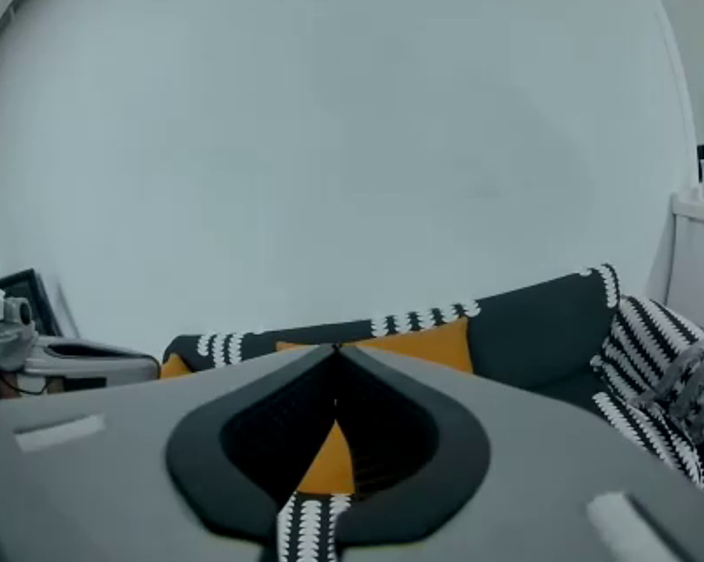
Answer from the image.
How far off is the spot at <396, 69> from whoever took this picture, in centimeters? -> Around 54.8 cm
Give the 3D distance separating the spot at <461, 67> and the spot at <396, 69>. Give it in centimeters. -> Around 17.9 cm
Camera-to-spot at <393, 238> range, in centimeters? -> Around 72.3 cm
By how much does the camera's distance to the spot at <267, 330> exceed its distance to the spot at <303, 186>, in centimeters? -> Around 18.1 cm
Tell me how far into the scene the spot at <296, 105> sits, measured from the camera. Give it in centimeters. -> Around 60.3 cm
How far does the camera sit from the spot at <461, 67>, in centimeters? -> Around 53.1 cm
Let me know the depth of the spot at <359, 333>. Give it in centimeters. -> Around 77.9 cm
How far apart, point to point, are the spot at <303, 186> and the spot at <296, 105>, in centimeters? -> Around 22.6 cm
